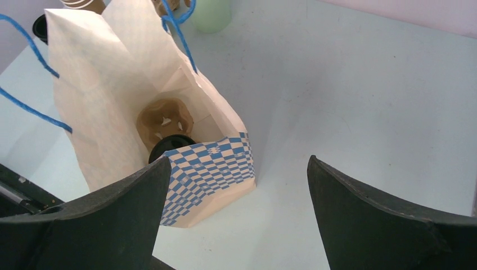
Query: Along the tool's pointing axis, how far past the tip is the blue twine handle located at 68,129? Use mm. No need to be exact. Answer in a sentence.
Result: It's 71 mm.
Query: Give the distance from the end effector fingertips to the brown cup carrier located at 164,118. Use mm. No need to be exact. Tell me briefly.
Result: 420 mm away.
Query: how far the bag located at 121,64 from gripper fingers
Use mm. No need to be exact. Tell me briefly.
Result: Close to 328 mm.
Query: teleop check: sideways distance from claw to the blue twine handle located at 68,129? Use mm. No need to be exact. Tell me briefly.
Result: 165 mm to the left, roughly.
